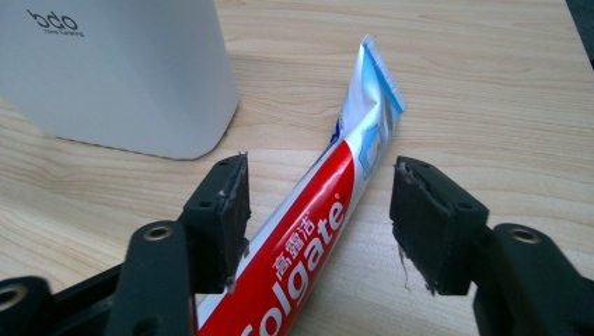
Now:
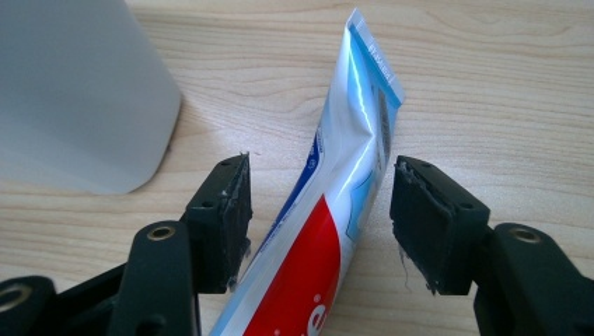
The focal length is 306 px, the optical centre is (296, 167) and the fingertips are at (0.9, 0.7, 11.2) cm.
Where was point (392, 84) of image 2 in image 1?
[395, 94]
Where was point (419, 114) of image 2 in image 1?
[417, 118]
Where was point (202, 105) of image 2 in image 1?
[253, 108]
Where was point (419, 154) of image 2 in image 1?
[416, 147]
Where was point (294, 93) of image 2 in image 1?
[321, 102]
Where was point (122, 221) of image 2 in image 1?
[185, 179]
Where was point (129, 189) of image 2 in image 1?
[194, 156]
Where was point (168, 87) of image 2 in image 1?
[231, 89]
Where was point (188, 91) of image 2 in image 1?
[243, 99]
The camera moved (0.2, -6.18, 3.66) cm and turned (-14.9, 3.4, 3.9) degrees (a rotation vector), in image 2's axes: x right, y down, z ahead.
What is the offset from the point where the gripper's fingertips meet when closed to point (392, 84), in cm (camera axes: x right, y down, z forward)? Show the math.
Same point in image 1: (395, 94)
Lens distortion: small
Corrected for the turn = (395, 94) rotated by (14.9, -3.4, -3.9) degrees = (376, -2)
Parallax in y = -2 - 84 = -86 px
Pixels from centre = -2 - 167 = -169 px
Depth = (focal length * move down - pixels from centre * move ahead) / parallax = (306 * (-6.18) - (-169) * 3.66) / (-86) = (-1891.08 - (-618.54)) / (-86) = -1272.54 / (-86) = 14.8 cm
Right of the camera = (x - centre x) * depth / focal length = (392 - 296) * 14.8 / 306 = 4.6 cm
Down from the camera = (y - centre y) * depth / focal length = (84 - 167) * 14.8 / 306 = -4.0 cm
Offset = (right, down, depth) - fingertips = (4.6, -4.0, 14.8) - (0.9, 0.7, 11.2) = (3.7, -4.7, 3.6) cm
Is that point where the fingertips would close? no
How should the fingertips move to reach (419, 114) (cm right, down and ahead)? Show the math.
Same point in image 1: (417, 118)
Lens distortion: small
Corrected for the turn = (417, 118) rotated by (14.9, -3.4, -3.9) degrees = (399, 25)
Parallax in y = 25 - 114 = -89 px
Pixels from centre = 25 - 167 = -142 px
Depth = (focal length * move down - pixels from centre * move ahead) / parallax = (306 * (-6.18) - (-142) * 3.66) / (-89) = (-1891.08 - (-519.72)) / (-89) = -1371.36 / (-89) = 15.4 cm
Right of the camera = (x - centre x) * depth / focal length = (419 - 296) * 15.4 / 306 = 6.2 cm
Down from the camera = (y - centre y) * depth / focal length = (114 - 167) * 15.4 / 306 = -2.7 cm
Offset = (right, down, depth) - fingertips = (6.2, -2.7, 15.4) - (0.9, 0.7, 11.2) = (5.3, -3.4, 4.2) cm
Is that point where the fingertips would close? no
